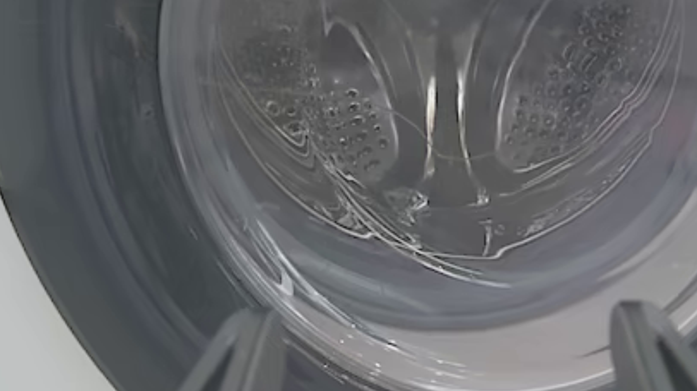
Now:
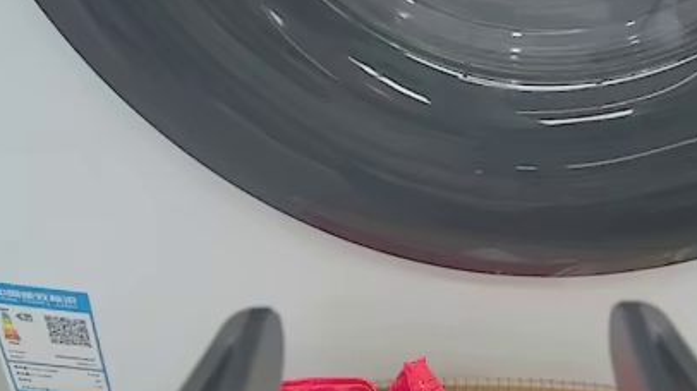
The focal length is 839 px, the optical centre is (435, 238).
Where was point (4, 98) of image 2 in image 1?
[26, 363]
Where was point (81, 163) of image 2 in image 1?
out of view
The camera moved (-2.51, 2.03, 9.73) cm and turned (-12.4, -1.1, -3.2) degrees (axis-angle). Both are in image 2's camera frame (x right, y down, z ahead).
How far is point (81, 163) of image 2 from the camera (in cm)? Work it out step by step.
Match in image 1: out of view, so can't triangulate
Depth by eye ~ 41.2 cm
